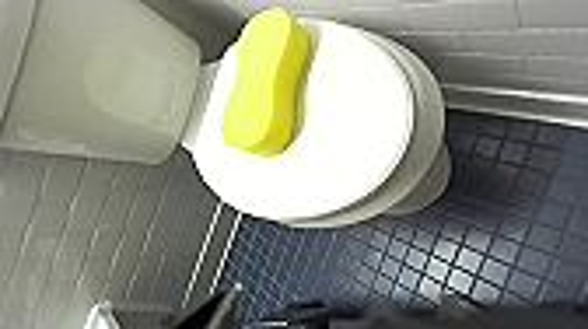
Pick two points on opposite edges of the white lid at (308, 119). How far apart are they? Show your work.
True span ≈ 32.7 cm
Edges: (275, 218), (340, 26)
Apparent span = √((340 - 275)² + (218 - 26)²) = 203 px
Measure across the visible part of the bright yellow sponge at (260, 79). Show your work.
True span ≈ 9.7 cm
Edges: (239, 75), (294, 86)
Apparent span = √((294 - 239)² + (86 - 75)²) = 56 px
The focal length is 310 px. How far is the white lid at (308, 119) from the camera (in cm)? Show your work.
Depth = focal length × true span / apparent span = 310 × 32.7 / 203 = 49.9 cm
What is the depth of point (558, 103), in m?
0.613
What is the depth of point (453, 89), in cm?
72.4
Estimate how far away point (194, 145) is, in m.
0.768
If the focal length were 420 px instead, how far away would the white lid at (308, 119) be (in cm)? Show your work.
Depth = focal length × true span / apparent span = 420 × 32.7 / 203 = 67.7 cm
